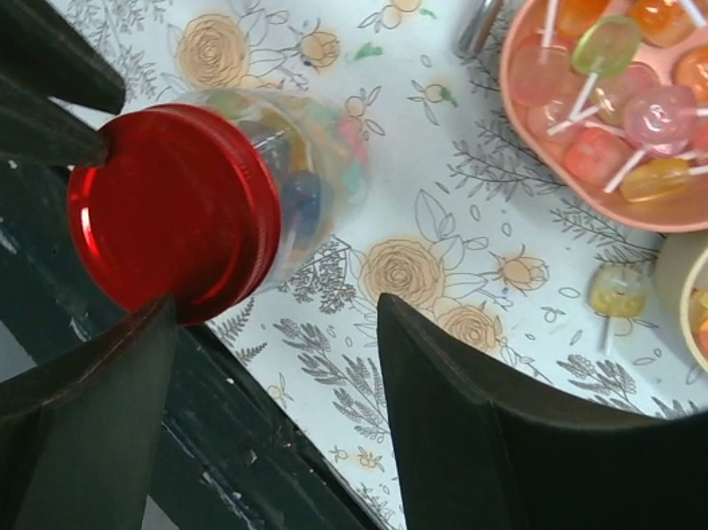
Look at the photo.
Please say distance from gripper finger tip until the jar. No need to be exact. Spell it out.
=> four centimetres
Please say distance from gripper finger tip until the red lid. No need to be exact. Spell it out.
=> four centimetres
